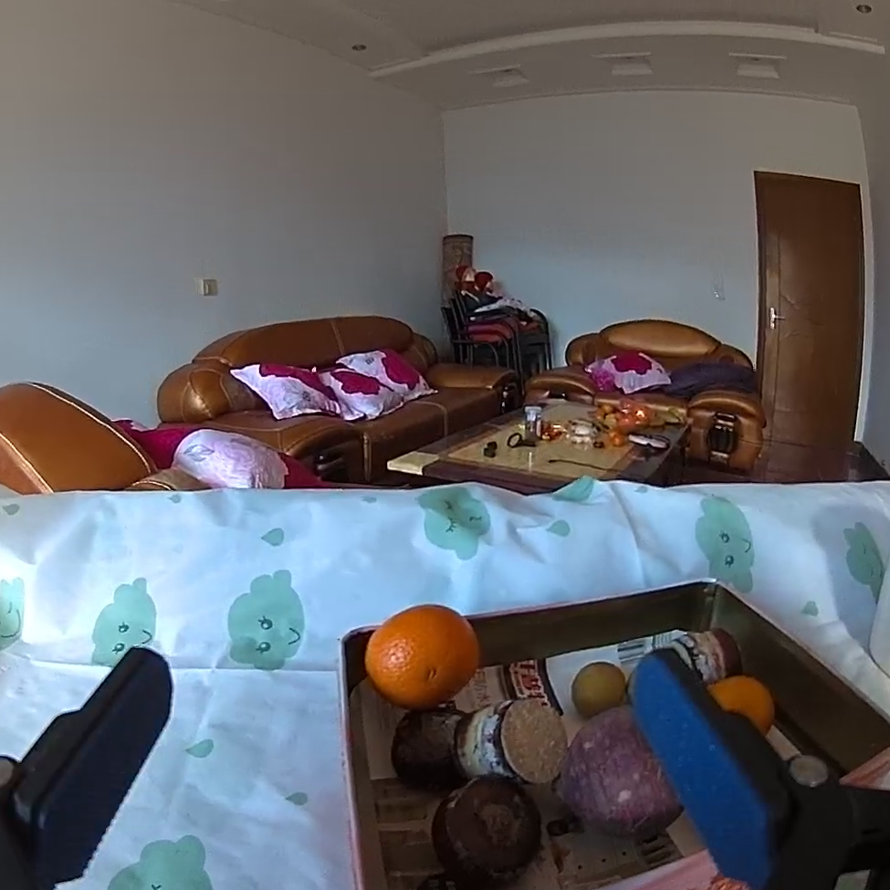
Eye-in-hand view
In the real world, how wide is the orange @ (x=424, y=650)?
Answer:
approx. 4.4 centimetres
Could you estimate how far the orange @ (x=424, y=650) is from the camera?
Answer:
approx. 21.0 centimetres
